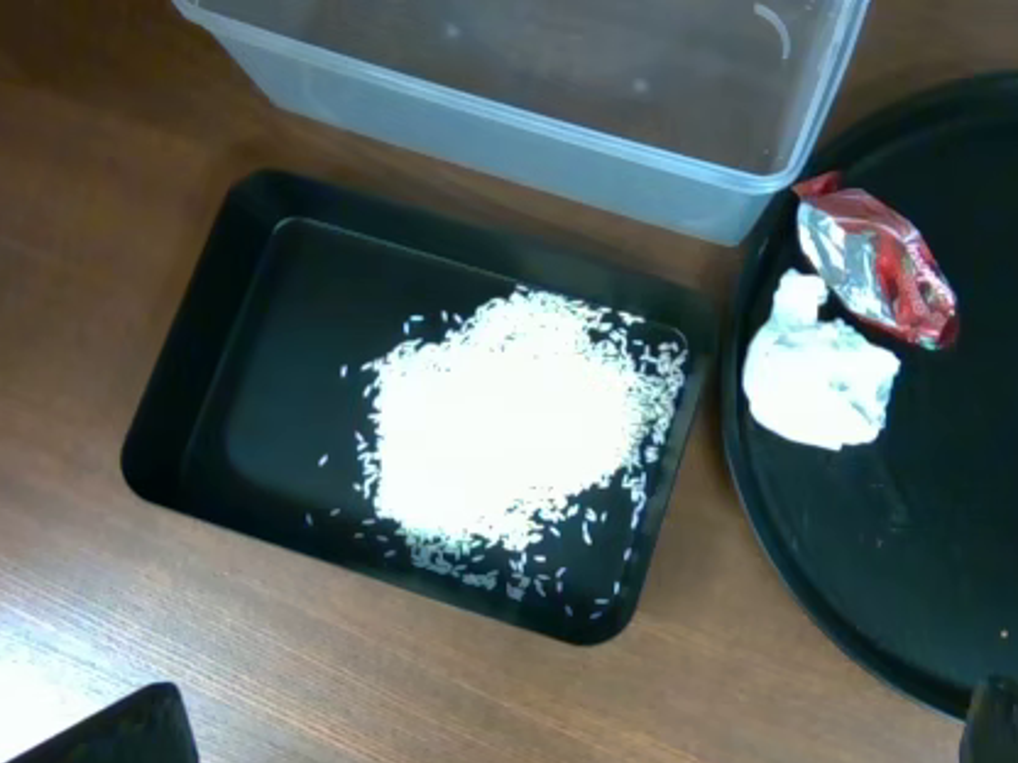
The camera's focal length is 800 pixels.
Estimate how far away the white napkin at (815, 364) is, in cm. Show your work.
Physical span ≈ 7.6 cm
Edge pixels: (757, 336), (889, 400)
Span in the image = √((889 - 757)² + (400 - 336)²) = 147 px
Distance = focal length × physical span / span in the image = 800 × 7.6 / 147 = 41.4 cm
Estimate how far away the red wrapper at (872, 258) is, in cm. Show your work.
Physical span ≈ 11.3 cm
Edge pixels: (812, 182), (944, 347)
Span in the image = √((944 - 812)² + (347 - 182)²) = 211 px
Distance = focal length × physical span / span in the image = 800 × 11.3 / 211 = 42.8 cm
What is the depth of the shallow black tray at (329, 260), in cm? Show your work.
Physical span ≈ 27.3 cm
Edge pixels: (173, 322), (670, 479)
Span in the image = √((670 - 173)² + (479 - 322)²) = 521 px
Distance = focal length × physical span / span in the image = 800 × 27.3 / 521 = 41.9 cm
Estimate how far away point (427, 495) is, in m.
0.426
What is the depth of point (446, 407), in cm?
43.4
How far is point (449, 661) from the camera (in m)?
0.410
